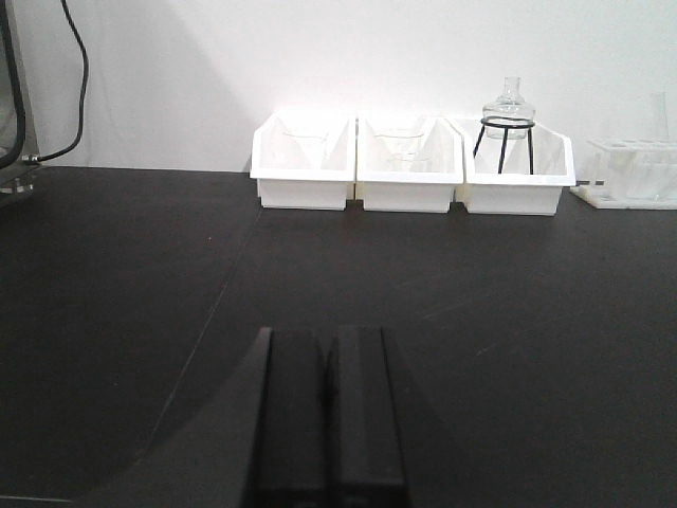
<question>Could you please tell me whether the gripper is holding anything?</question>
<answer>No, the gripper isn't holding anything.</answer>
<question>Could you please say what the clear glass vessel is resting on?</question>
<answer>A black ring stand with legs</answer>
<question>Tell me the distance between the camera and the surface at (23, 26).</question>
<answer>Roughly 89.4 centimeters.</answer>
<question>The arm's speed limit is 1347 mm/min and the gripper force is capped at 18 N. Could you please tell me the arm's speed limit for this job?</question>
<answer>1347 mm/min</answer>
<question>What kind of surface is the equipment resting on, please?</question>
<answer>A black tabletop</answer>
